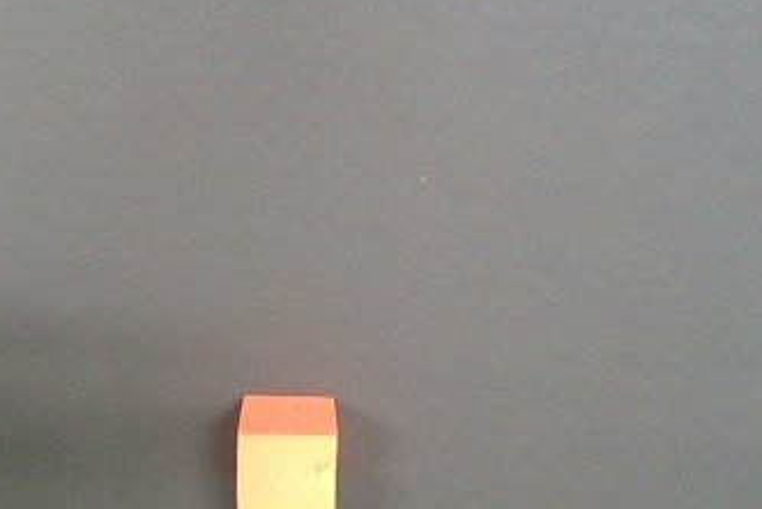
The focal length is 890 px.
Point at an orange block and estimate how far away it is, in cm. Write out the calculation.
Position in the image: (286, 434)
Endpoints: (238, 462), (334, 462)
Apparent size = 334 - 238 = 96 px
Physical size: about 5.8 cm
Distance = focal length * physical size / apparent size = 890 * 5.8 / 96 = 53.8 cm
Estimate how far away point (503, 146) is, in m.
0.55
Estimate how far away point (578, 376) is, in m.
0.58
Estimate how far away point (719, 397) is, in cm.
58.3
